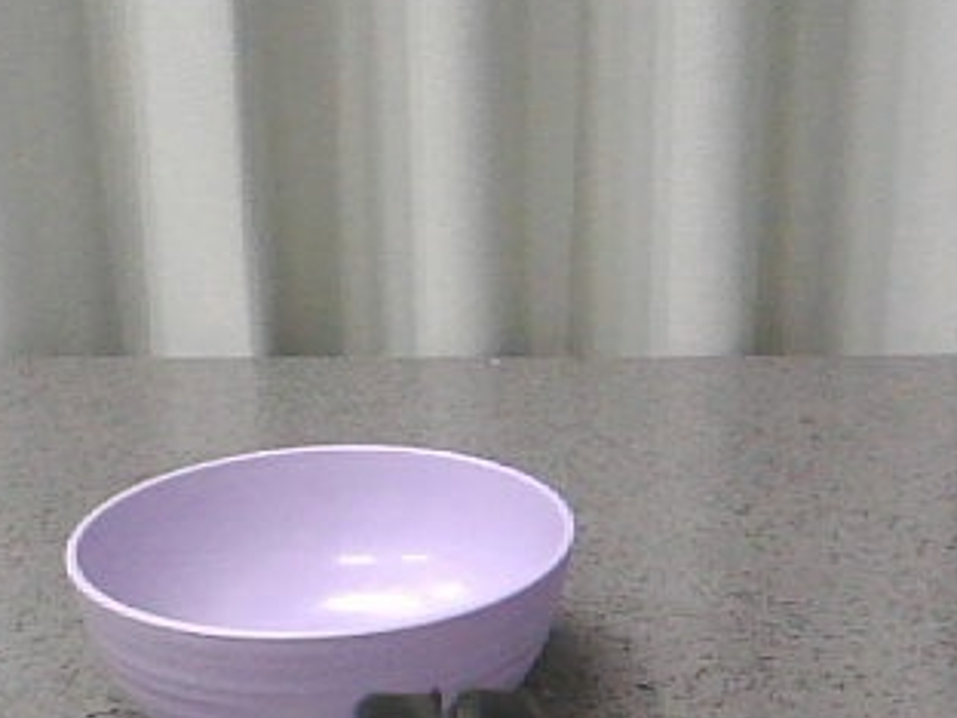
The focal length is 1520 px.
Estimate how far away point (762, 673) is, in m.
0.440
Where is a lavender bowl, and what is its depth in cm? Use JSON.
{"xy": [262, 587], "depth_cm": 45.0}
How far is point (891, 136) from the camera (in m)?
0.759
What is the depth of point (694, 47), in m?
0.737
